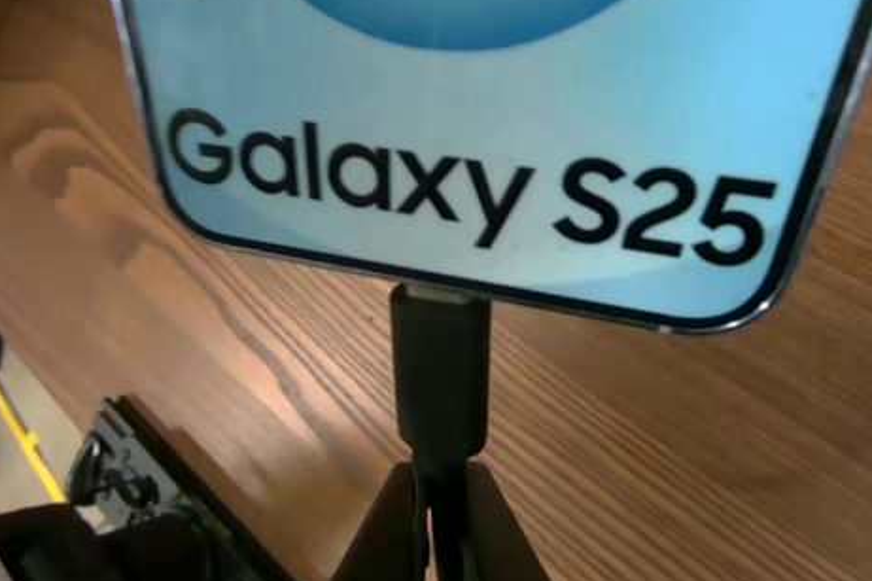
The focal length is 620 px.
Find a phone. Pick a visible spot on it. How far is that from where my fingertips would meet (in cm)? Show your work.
Where the fingertips would meet: at (441, 490), depth: about 9.5 cm
Phone: at (517, 114), depth: about 5.8 cm
Ahead = object depth - fingertip depth = 5.8 - 9.5 = -3.7 cm
Right of the fingertips: about 0.7 cm
Down from the fingertips: about -4.9 cm
Straight-line distance = sqrt(ahead^2 + right^2 + down^2) = sqrt((-3.7)^2 + 0.7^2 + (-4.9)^2) = 6.2 cm
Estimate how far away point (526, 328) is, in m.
0.367
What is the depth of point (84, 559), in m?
0.340
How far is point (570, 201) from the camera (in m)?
0.060
